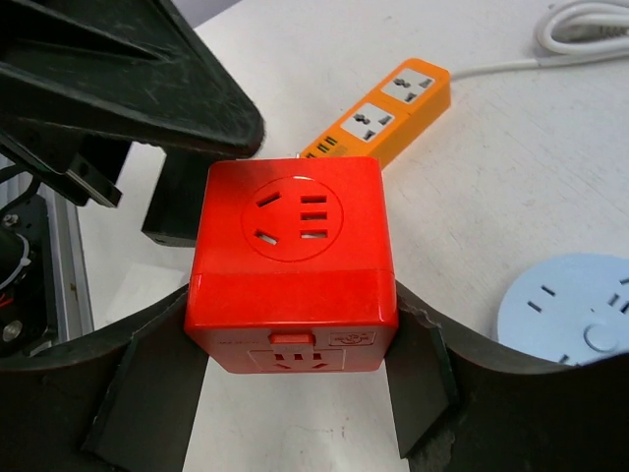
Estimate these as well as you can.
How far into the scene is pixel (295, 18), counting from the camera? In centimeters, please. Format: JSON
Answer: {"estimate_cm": 48.8}
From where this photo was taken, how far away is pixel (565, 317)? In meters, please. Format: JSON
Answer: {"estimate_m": 0.208}
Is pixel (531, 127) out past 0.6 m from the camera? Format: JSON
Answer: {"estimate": false}
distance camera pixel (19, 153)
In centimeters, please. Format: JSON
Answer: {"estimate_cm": 13.5}
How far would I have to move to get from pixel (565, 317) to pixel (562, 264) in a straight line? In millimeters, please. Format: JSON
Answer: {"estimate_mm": 32}
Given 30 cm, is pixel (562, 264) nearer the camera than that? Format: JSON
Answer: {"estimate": true}
